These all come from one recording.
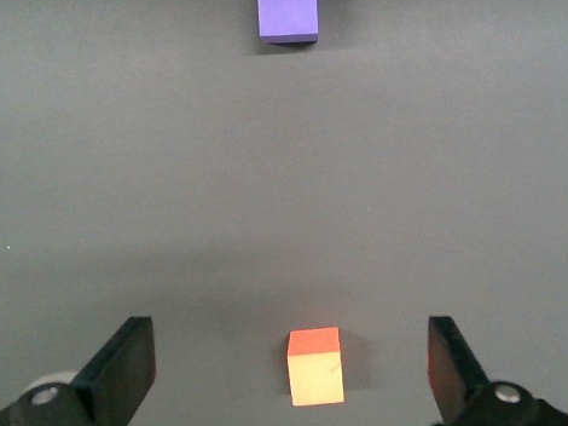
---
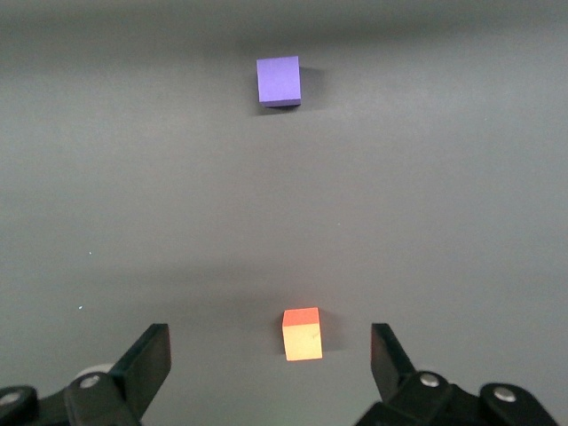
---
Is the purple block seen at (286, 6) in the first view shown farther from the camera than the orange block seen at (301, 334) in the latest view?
Nope.

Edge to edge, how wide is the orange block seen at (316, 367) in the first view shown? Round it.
6cm.

